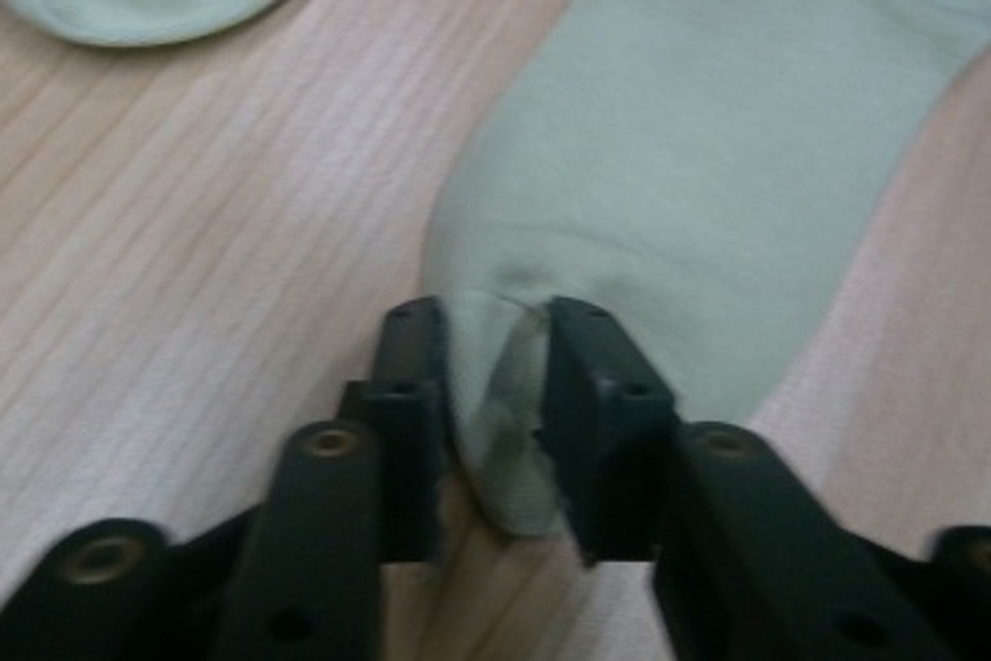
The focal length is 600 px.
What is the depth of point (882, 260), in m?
0.122
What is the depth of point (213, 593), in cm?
6.3
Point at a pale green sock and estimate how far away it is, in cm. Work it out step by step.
Position in the image: (692, 141)
Endpoints: (508, 95), (824, 305)
Size in pixels = √((824 - 508)² + (305 - 95)²) = 379 px
Real size ≈ 7.7 cm
Depth = focal length × real size / size in pixels = 600 × 7.7 / 379 = 12.2 cm
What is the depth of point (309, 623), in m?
0.047
